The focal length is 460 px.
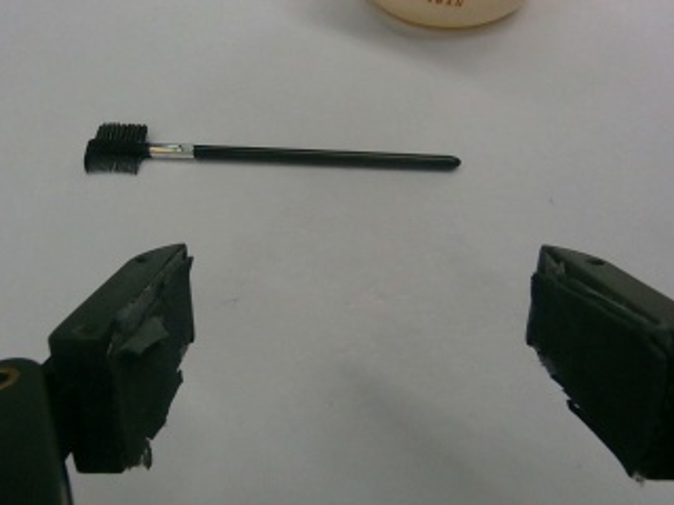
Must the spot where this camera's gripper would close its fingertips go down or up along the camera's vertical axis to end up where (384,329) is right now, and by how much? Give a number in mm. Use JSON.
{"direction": "down", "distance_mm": 19}

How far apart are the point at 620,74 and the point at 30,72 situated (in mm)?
302

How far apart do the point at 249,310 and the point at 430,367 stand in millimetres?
66

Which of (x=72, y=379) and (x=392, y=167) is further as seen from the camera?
(x=392, y=167)

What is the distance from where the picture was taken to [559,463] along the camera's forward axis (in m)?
0.143

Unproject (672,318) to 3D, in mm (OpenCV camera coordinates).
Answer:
(51, 10, 71)

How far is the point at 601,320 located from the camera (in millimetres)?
79

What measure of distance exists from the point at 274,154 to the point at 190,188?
0.039m

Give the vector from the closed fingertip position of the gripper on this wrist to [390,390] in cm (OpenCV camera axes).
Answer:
(1.4, 3.7, 4.0)

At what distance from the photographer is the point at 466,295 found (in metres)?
0.170

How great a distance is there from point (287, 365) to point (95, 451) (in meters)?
0.090

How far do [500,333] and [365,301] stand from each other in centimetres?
4.9

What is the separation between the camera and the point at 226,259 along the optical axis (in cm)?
17.5

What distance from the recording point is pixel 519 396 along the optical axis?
0.153 metres

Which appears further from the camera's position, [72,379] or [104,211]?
[104,211]

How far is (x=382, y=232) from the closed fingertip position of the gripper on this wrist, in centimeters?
7.3

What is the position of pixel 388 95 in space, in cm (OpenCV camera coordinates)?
(2.5, -7.6, 22.2)

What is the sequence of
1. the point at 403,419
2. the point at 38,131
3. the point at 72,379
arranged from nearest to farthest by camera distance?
the point at 72,379 < the point at 403,419 < the point at 38,131

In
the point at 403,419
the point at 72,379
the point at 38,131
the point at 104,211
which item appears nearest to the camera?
the point at 72,379

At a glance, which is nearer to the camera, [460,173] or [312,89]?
[460,173]

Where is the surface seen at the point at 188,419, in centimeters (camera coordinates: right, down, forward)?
(-4.8, 5.4, 14.6)

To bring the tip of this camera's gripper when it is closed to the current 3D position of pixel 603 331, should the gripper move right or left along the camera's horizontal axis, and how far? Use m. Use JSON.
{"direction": "right", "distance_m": 0.041}

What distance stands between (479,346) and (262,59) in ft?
0.577

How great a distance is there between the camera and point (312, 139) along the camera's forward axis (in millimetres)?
207

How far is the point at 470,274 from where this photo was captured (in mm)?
174

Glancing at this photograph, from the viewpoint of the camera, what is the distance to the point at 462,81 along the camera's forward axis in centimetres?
22.8

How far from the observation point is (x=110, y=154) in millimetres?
195
